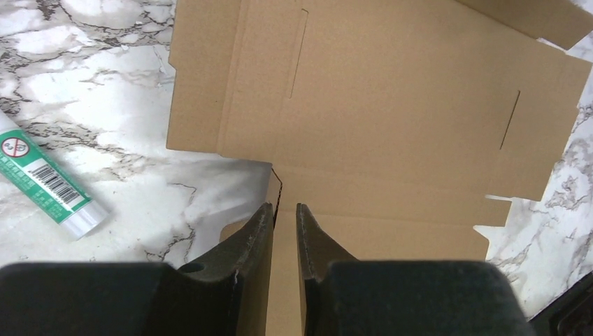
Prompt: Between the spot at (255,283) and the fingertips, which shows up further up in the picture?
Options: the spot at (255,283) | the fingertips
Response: the fingertips

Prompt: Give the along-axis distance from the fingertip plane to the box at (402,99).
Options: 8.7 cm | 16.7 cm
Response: 8.7 cm

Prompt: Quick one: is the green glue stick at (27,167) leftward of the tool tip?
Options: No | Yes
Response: Yes

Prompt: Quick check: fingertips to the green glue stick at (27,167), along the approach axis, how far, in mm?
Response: 14 mm

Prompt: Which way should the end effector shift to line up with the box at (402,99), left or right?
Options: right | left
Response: right

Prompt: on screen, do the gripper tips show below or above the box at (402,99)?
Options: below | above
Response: below

